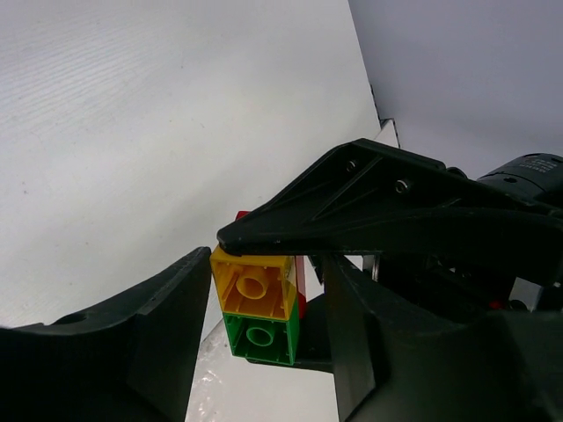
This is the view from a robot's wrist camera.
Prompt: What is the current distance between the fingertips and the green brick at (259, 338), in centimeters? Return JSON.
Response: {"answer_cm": 4.4}

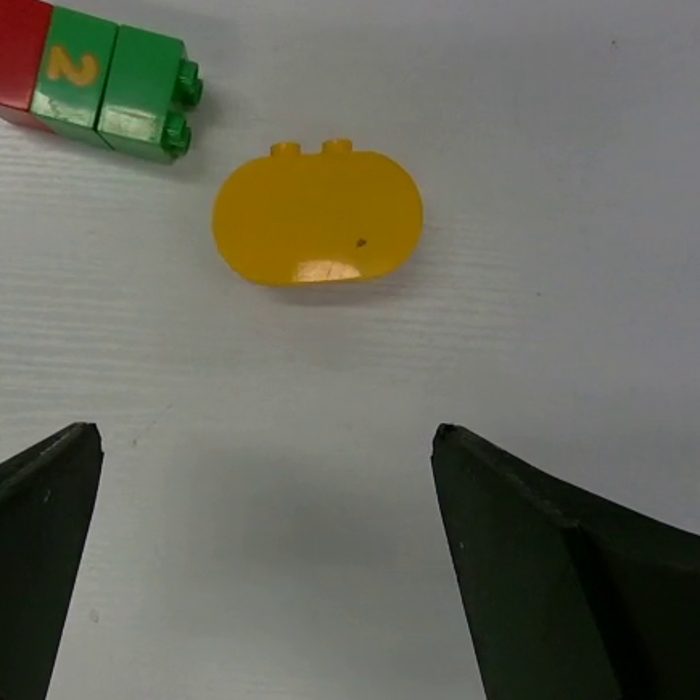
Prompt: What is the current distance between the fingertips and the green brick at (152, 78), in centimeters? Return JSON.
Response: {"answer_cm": 10.9}

